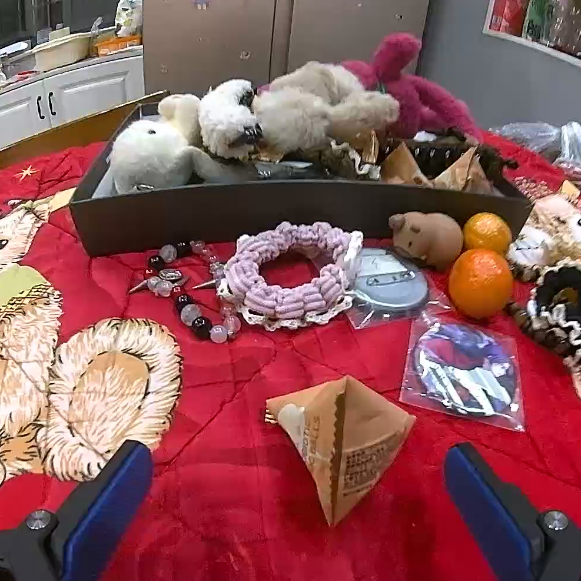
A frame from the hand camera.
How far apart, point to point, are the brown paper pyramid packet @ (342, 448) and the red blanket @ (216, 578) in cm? approximately 6.1 cm
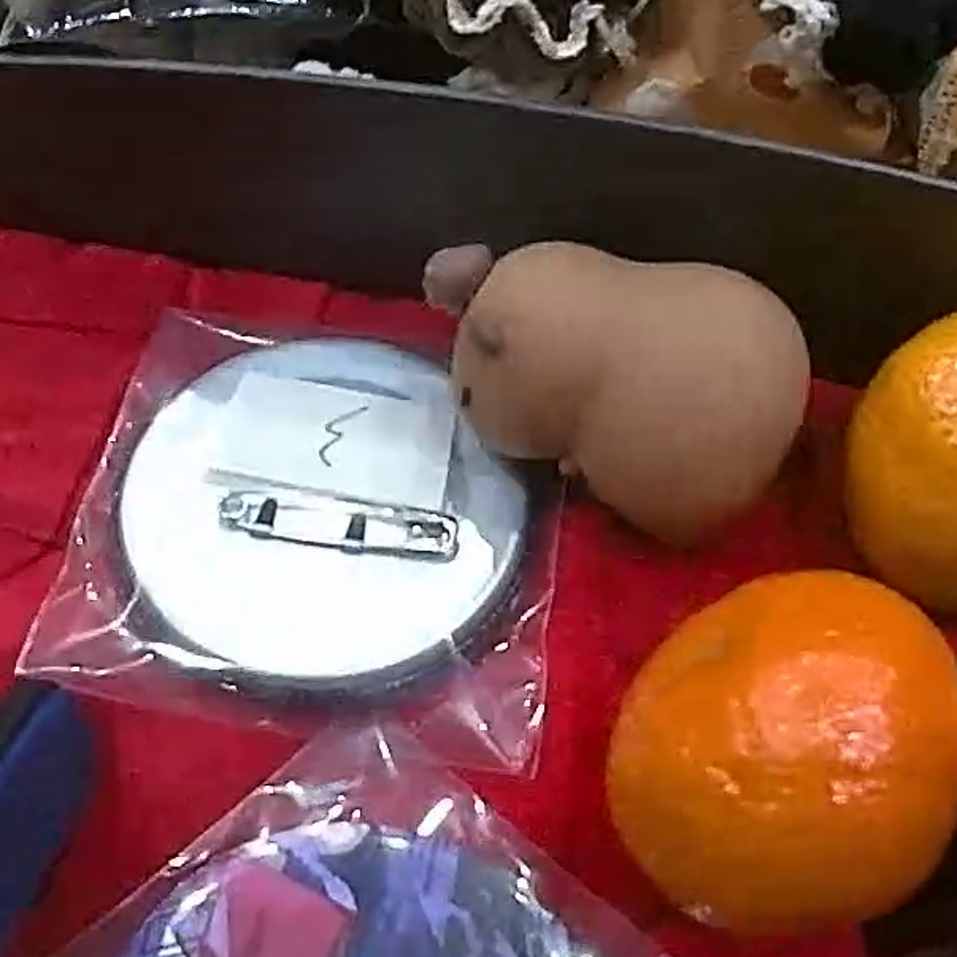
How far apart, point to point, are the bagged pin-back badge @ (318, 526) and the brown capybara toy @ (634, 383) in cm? approximately 4.4 cm
